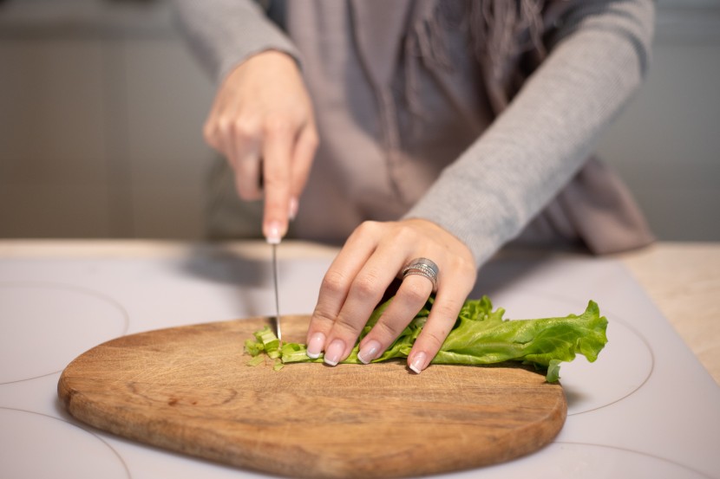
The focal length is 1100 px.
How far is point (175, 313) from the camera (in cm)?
86.2
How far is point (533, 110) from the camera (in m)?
0.902
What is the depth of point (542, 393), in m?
0.696
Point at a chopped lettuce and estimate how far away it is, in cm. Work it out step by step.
Location: (474, 338)
Edge pixels: (245, 346), (605, 335)
Span in the image = √((605 − 245)² + (346 − 335)²) = 360 px
Real span ≈ 24.0 cm
Depth = focal length × real span ÷ span in the image = 1100 × 24.0 ÷ 360 = 73.3 cm
